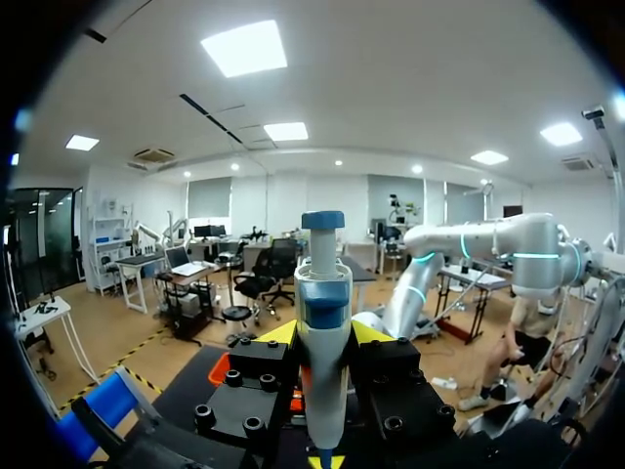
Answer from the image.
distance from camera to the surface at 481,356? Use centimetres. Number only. 144.7
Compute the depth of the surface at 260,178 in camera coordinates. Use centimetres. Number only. 510.5
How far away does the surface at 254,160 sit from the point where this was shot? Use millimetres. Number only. 3864
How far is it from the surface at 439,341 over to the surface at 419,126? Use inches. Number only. 109.2
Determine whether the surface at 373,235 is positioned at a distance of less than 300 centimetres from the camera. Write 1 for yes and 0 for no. 0
